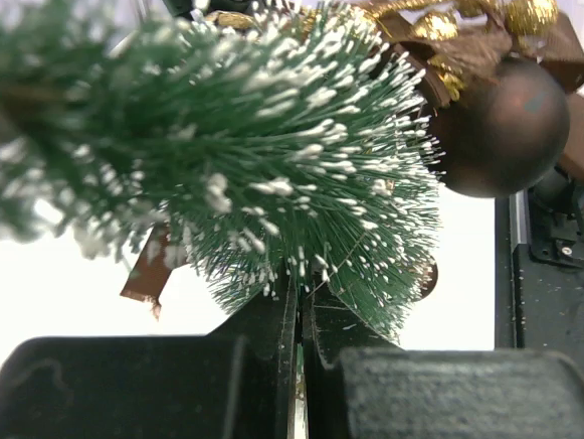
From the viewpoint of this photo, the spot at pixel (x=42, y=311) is 41.9 cm away.
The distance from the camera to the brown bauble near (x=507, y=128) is 11.5 cm.
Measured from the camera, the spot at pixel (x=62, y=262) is 45.7 cm away.
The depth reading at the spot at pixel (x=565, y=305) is 41.3 cm.
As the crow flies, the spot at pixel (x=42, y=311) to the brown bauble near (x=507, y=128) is 46.6 cm.
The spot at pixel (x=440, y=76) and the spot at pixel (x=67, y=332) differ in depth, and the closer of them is the spot at pixel (x=440, y=76).
